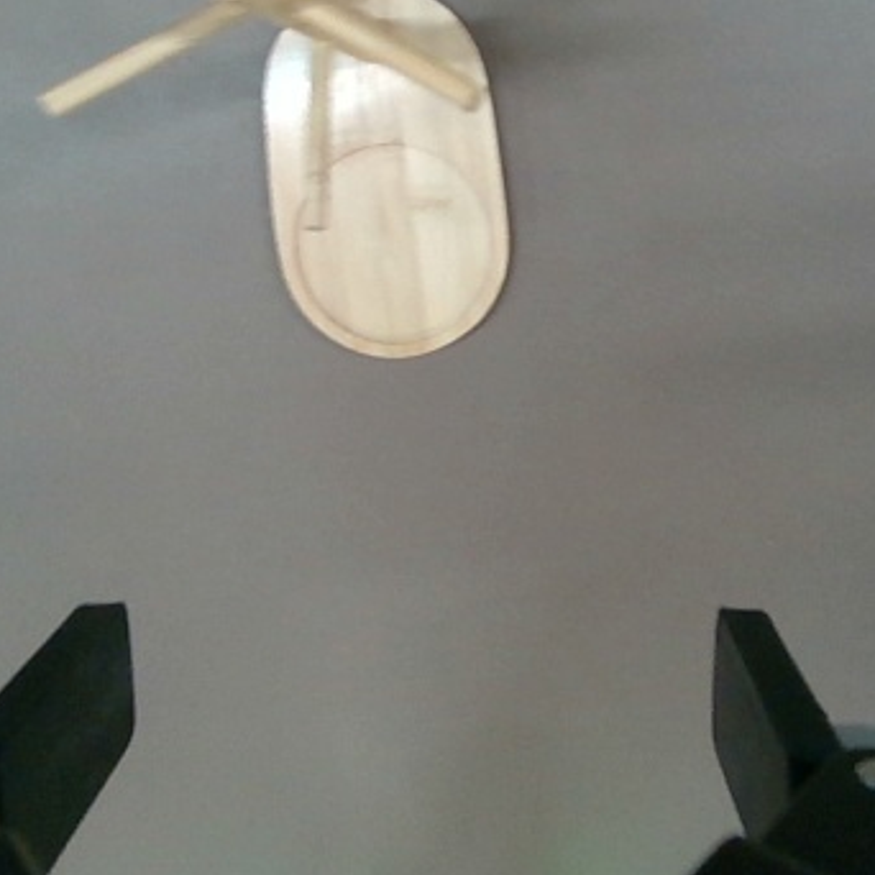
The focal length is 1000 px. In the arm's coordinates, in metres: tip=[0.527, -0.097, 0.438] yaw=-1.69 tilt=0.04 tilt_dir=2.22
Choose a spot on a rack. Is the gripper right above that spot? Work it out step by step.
Rack: at (351, 157)
Going straight down, the gripper lands at: (490, 309)
Gap right in the image ~ -0.080 m
Gap up in the image ~ 0.093 m
Image right, in the arm's axes = (cos(yaw), sin(yaw)) = (cos(-1.69), sin(-1.69)) = (-0.119, -0.993)
Image up, in the arm's axes = (-sin(yaw), cos(yaw)) = (0.993, -0.119)
Move = gap right * image right + gap up * image up = -0.080 * (-0.119, -0.993) + 0.093 * (0.993, -0.119) = (0.102, 0.068) m
Goal = tip + move = (0.527, -0.097) + (0.102, 0.068) = (0.629, -0.029) m
Distance to move = sqrt(0.102**2 + 0.068**2) = 0.123 m
Lined up (within 0.02 m)? 0.123 >= 0.02, so no
